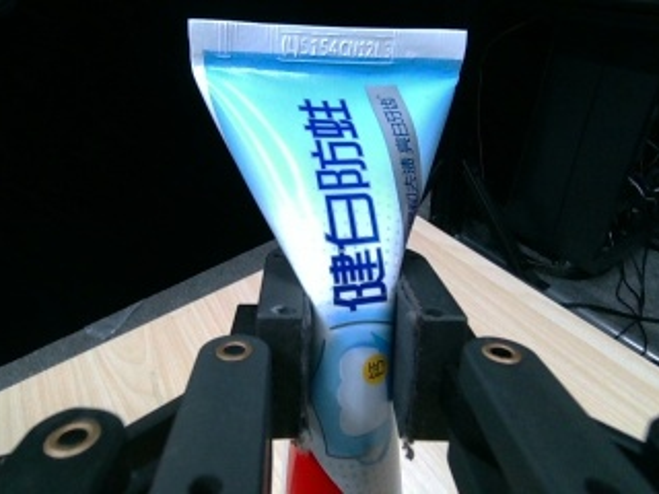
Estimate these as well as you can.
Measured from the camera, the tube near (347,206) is 8.7 cm away.
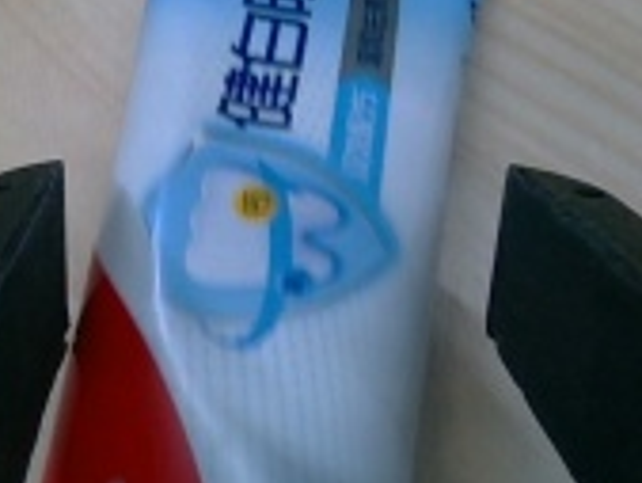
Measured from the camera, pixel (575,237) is 8.4 cm away.
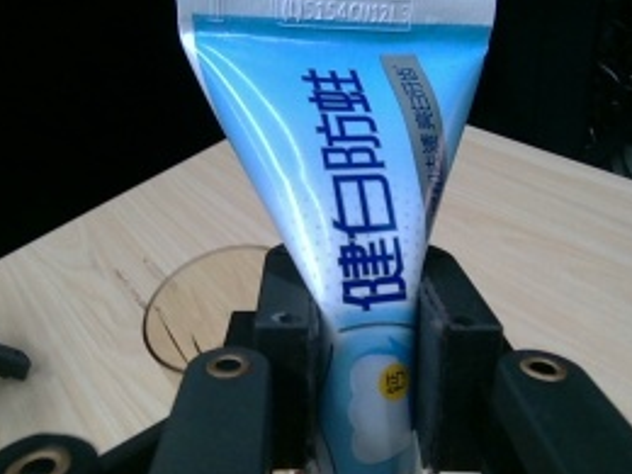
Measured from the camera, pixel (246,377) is 6.6 cm away.
